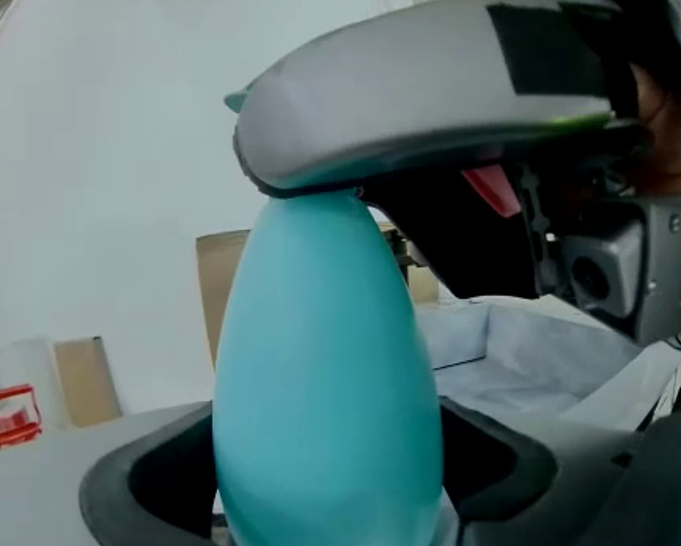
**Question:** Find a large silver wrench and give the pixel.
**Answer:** not in the image

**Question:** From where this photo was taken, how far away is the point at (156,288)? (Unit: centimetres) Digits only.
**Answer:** 52.7

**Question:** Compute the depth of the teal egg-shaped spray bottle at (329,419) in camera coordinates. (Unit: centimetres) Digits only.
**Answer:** 5.8

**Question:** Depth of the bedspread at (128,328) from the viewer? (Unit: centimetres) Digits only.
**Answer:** not in the image

